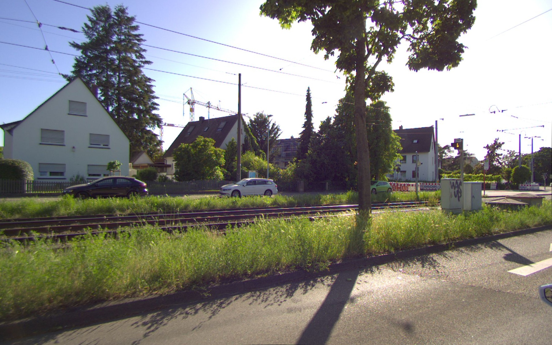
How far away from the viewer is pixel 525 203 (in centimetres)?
1019

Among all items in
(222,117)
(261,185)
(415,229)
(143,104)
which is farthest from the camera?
(143,104)

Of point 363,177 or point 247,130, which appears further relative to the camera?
point 247,130

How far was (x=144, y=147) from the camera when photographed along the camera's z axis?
147 feet

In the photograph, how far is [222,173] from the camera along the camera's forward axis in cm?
3042

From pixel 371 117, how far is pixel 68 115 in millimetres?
31337

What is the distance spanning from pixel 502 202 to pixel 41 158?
3107 centimetres

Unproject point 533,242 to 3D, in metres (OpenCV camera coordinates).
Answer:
(5.88, 1.50, 6.53)

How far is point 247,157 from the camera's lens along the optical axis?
106 ft

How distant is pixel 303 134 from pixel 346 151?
9290mm

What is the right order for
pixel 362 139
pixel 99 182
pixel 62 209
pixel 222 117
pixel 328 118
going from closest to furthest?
pixel 362 139 < pixel 62 209 < pixel 99 182 < pixel 328 118 < pixel 222 117

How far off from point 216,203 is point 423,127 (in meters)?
52.8

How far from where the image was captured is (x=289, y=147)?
65.5m

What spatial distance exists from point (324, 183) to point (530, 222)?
73.6 ft

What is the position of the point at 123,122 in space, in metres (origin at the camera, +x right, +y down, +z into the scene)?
(-24.02, -7.74, 43.99)

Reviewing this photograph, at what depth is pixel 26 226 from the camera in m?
7.70

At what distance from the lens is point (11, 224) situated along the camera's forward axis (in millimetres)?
8610

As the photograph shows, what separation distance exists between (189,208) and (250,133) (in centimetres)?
3027

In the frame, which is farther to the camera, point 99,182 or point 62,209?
point 99,182

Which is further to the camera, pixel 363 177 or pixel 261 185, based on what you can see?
pixel 261 185

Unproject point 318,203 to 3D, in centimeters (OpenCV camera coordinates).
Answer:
(225, 153, 1569)

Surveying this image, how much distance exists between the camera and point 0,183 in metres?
17.8

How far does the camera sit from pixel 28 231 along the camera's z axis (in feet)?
24.7
